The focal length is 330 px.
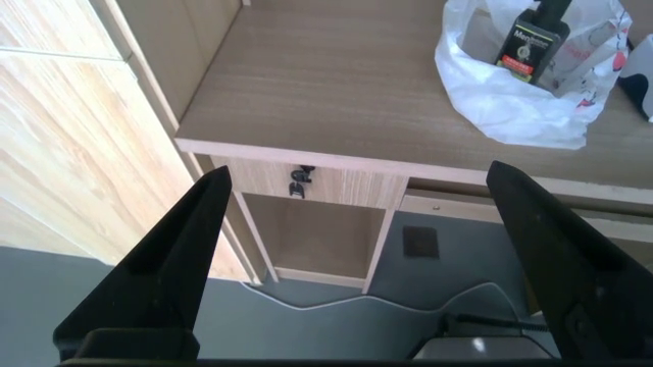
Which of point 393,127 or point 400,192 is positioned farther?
point 400,192

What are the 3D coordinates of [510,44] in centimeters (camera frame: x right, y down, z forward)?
(25.0, -20.1, 45.2)

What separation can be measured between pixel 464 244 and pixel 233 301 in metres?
0.786

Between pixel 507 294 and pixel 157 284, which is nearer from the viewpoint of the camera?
pixel 157 284

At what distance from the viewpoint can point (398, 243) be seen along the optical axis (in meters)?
1.138

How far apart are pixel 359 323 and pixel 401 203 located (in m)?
0.599

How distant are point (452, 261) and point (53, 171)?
1.070m

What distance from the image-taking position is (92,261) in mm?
1122

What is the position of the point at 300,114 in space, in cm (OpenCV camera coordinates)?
(-3.7, -10.5, 46.1)

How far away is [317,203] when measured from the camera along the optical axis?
107.6 centimetres

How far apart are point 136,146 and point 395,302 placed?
84.6cm

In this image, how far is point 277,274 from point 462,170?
2.476 feet

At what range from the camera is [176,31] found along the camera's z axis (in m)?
0.418

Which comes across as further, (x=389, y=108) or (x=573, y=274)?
(x=389, y=108)

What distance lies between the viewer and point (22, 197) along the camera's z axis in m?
0.672

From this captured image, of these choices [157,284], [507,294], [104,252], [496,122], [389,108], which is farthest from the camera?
[507,294]

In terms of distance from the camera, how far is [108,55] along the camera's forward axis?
343 millimetres

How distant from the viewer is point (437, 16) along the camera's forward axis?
60.6 centimetres

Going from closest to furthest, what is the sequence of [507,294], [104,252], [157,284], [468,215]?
[157,284], [468,215], [104,252], [507,294]

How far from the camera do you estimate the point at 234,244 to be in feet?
2.490

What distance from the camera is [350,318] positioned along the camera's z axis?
1.009 m

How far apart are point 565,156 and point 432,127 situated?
17.4cm

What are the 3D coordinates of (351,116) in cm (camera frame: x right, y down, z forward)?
(3.3, -10.2, 46.1)
